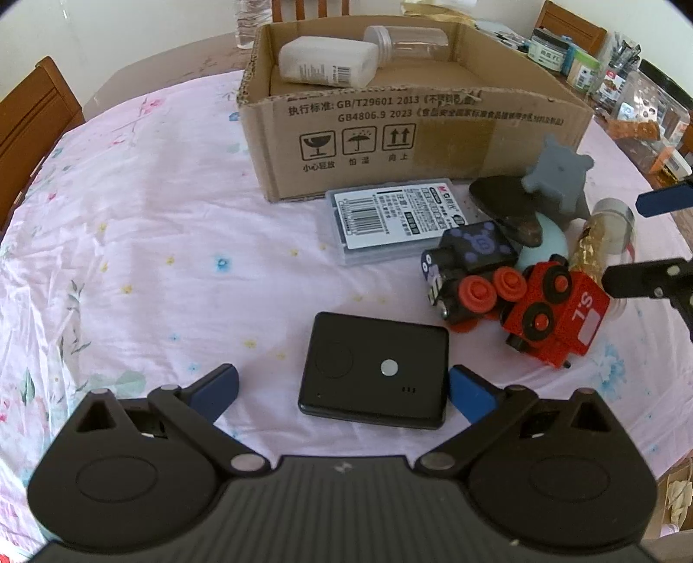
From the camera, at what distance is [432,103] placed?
0.155 metres

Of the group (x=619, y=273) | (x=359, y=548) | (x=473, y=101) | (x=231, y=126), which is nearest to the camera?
(x=359, y=548)

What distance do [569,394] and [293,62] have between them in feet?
1.117

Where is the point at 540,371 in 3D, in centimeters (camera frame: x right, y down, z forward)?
(10.8, 4.4, 14.8)

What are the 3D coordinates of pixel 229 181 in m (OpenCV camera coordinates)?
(-0.083, -0.080, 0.217)

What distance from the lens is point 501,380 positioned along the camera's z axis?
0.483 feet

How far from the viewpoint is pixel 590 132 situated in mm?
288

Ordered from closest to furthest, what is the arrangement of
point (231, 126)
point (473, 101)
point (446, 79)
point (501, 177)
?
point (473, 101)
point (501, 177)
point (231, 126)
point (446, 79)

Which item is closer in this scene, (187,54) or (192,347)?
(192,347)

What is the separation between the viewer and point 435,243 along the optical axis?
0.182 meters

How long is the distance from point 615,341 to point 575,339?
0.068 m

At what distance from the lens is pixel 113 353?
0.490 feet

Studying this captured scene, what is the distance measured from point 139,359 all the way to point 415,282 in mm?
160

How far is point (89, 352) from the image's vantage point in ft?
0.484

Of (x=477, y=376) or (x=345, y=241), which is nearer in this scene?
(x=477, y=376)

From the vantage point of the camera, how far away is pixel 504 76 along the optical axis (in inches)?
9.93

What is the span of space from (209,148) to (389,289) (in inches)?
7.70

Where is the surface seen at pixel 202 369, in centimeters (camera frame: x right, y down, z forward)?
(-7.2, 4.0, 15.0)

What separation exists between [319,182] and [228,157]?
0.093 m

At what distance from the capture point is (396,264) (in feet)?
0.594

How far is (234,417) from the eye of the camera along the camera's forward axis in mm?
139

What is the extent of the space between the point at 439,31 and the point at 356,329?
35.8cm

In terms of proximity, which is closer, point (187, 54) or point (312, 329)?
point (312, 329)
